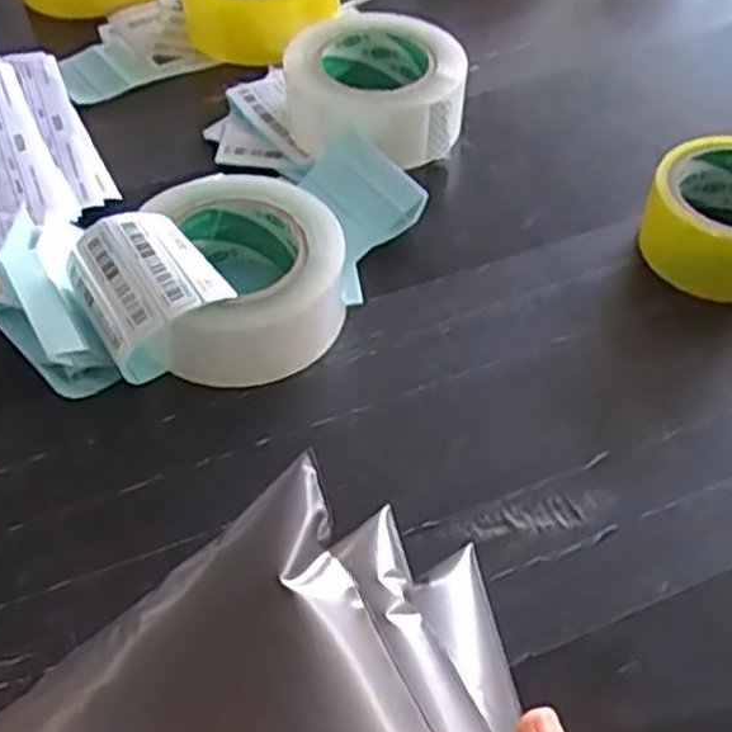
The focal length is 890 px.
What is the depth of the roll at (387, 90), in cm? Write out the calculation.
Edges: (285, 85), (467, 85)
True span ≈ 11.9 cm
Span in the image = 467 - 285 = 182 px
Distance = focal length · true span / span in the image = 890 · 11.9 / 182 = 58.2 cm
